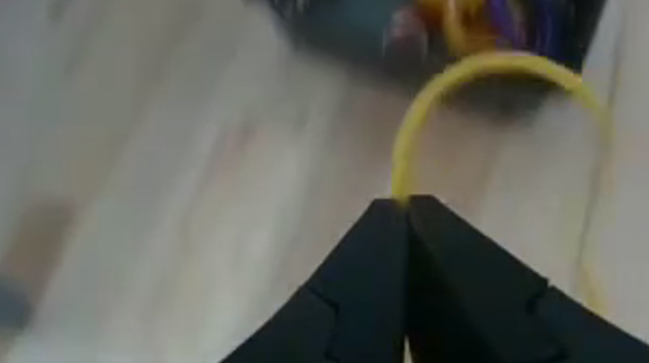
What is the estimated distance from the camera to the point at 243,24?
37.7 centimetres

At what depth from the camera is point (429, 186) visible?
0.326m

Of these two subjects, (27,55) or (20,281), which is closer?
(20,281)

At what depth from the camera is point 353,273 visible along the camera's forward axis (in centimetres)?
7.9

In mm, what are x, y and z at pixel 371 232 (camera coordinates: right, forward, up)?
(6, 92, -6)

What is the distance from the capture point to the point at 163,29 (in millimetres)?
381

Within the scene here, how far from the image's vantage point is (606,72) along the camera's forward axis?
0.342 metres

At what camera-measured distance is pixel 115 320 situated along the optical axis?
0.314 metres

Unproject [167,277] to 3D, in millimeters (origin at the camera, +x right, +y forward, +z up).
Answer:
(-69, 319, -42)

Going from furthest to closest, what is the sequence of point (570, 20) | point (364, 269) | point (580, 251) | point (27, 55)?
point (27, 55) > point (570, 20) > point (580, 251) > point (364, 269)

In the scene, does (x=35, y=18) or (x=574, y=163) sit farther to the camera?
(x=35, y=18)

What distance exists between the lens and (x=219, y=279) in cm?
31.6

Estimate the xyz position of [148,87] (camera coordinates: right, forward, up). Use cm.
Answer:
(-9.2, 36.5, 4.9)

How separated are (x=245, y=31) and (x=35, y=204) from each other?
0.137 metres

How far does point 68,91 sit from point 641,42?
29.8 centimetres

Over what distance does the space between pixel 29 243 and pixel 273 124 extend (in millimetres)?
127

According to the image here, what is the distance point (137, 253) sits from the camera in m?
0.326

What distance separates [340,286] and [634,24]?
1.091ft

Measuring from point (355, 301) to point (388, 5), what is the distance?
0.319 metres

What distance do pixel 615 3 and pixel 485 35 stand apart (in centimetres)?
8.5

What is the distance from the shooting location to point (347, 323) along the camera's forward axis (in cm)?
6.8

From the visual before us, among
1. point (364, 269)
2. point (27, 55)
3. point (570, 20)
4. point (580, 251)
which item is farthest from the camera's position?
point (27, 55)
